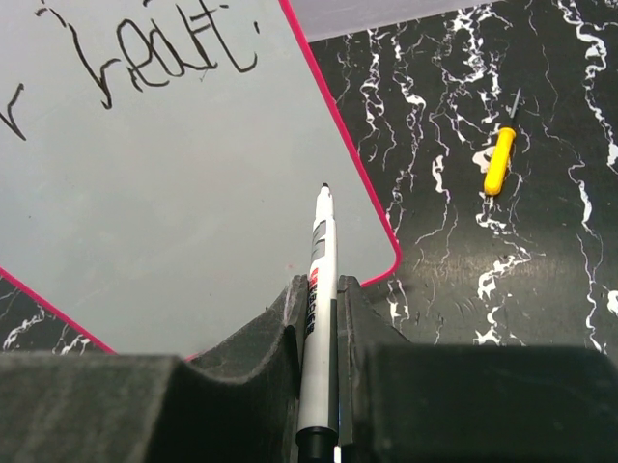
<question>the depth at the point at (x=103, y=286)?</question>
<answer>0.374m.</answer>
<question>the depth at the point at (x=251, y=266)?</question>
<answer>0.377m.</answer>
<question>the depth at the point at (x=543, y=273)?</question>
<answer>0.369m.</answer>
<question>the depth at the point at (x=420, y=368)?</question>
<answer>0.032m.</answer>
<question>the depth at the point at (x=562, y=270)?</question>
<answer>0.364m.</answer>
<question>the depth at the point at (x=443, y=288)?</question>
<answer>0.398m.</answer>
